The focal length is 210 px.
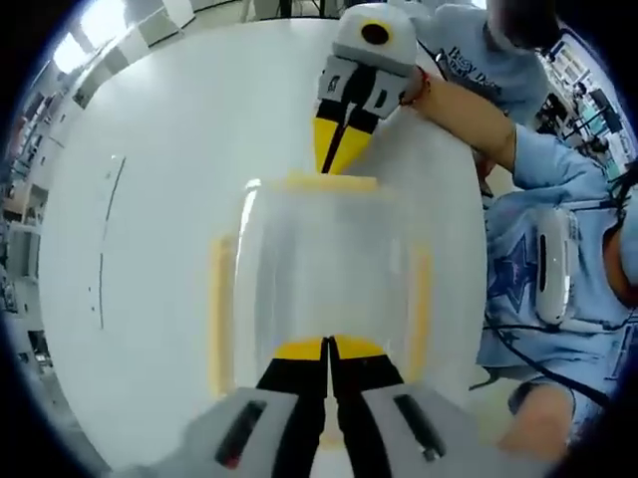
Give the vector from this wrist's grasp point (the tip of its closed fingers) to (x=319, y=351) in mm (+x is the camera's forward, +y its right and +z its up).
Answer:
(-39, 0, -1)

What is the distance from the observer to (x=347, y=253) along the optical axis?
0.209 m

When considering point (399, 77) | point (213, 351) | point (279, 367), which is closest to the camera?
point (279, 367)

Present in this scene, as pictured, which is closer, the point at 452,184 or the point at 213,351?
the point at 213,351

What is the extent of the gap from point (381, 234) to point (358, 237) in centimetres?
2.5

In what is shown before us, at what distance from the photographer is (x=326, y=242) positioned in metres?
0.209

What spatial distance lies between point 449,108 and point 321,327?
0.329 meters

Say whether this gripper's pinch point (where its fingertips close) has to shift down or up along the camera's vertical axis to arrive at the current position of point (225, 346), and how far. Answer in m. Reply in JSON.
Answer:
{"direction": "down", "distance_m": 0.064}

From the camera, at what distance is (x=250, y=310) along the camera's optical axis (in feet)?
0.632

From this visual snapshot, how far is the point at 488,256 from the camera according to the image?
0.283m

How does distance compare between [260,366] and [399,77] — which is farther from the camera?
[260,366]

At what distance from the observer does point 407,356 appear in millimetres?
193

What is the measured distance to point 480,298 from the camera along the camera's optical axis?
0.684ft

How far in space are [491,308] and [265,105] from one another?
1.503 feet

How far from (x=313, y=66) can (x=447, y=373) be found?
0.489 m

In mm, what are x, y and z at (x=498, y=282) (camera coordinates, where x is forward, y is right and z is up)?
(246, 280, -72)

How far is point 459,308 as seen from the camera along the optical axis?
0.205 metres

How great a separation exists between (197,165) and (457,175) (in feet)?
1.110

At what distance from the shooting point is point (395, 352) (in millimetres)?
193

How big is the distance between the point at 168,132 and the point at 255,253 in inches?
9.64

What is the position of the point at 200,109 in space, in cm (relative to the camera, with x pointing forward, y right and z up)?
(23.5, -18.8, 19.6)

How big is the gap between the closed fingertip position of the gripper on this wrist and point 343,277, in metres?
0.083

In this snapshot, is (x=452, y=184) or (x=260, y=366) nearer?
(x=260, y=366)

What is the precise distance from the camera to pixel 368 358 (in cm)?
7.4

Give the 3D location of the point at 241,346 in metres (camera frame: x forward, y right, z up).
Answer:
(0.185, -0.086, -0.112)

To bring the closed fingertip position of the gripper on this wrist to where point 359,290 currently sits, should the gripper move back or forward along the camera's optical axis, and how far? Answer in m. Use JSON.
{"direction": "forward", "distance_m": 0.079}

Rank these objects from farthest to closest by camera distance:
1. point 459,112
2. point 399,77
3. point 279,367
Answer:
point 459,112, point 399,77, point 279,367
